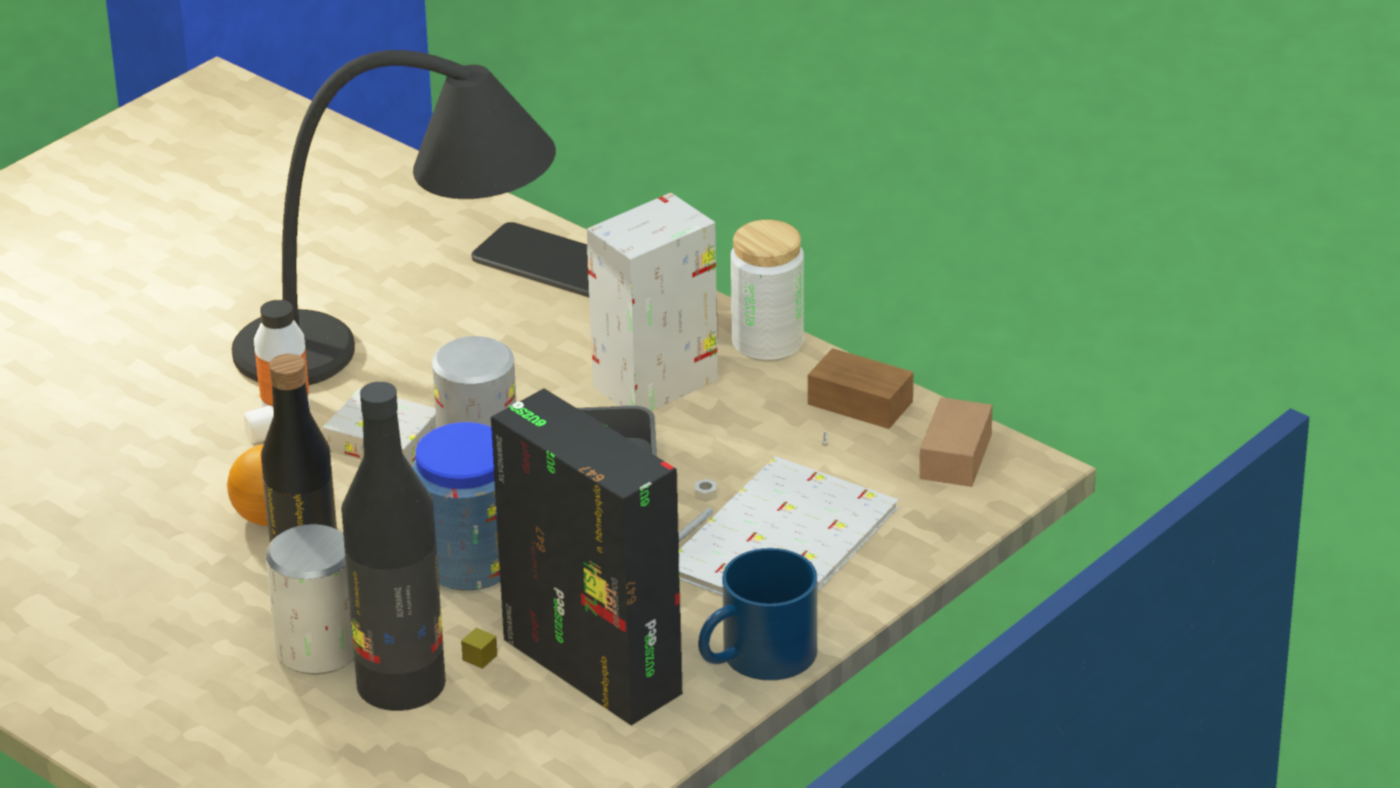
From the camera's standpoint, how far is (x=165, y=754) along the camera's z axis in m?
3.217

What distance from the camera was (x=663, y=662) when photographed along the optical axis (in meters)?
3.230

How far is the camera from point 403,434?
3.539m

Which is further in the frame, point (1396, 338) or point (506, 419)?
point (1396, 338)

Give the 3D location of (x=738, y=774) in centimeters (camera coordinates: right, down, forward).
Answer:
(4.4, 43.3, 440.8)

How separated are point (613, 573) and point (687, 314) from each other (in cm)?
47.9

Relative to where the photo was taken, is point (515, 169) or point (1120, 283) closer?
point (515, 169)

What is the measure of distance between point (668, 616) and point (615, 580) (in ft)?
0.239

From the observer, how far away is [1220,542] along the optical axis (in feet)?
10.790

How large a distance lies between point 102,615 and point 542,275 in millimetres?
633

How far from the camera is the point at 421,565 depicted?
10.445 ft

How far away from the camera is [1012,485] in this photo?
137.95 inches

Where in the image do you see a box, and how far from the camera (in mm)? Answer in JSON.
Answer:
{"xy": [653, 303], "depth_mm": 3543}

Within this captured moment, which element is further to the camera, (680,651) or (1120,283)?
(1120,283)

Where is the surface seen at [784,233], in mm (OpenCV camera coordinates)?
(79, -150, 3629)

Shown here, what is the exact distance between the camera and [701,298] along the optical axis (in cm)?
358.1

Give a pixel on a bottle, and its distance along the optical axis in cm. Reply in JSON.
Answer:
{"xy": [391, 567], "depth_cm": 317.0}

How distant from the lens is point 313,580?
3.237m

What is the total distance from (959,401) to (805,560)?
333 mm
